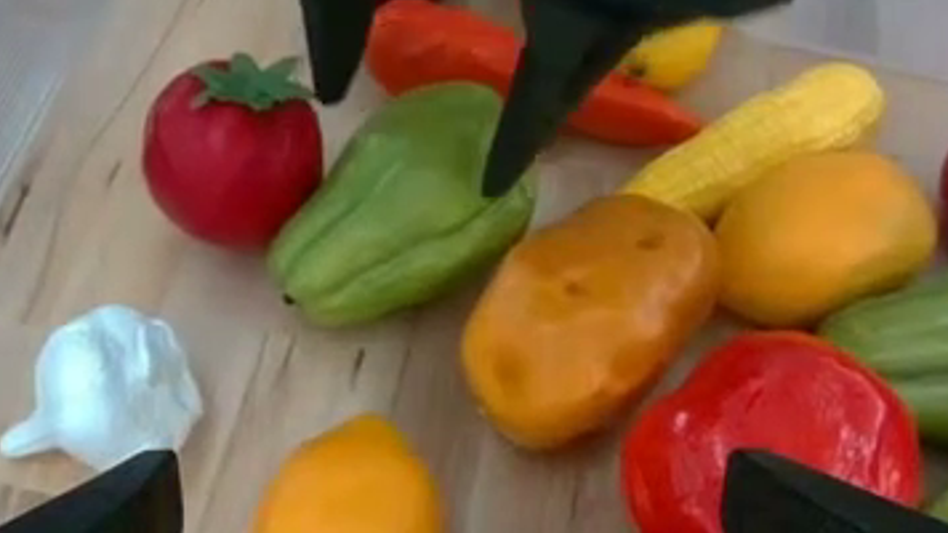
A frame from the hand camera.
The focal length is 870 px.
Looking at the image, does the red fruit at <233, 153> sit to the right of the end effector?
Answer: No.
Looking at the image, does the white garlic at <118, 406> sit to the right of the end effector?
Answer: No.
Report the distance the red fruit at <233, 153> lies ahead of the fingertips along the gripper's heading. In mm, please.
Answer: About 202 millimeters.
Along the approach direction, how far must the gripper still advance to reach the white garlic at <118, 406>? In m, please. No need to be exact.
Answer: 0.15 meters forward.
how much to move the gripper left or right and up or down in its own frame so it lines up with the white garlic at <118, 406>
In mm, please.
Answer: 89 millimeters left, 53 millimeters down.
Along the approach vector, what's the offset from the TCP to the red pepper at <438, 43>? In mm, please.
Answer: Approximately 268 millimeters.
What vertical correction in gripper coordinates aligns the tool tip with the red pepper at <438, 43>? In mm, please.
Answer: 51 millimeters up.
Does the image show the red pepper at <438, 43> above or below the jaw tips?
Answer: Above.
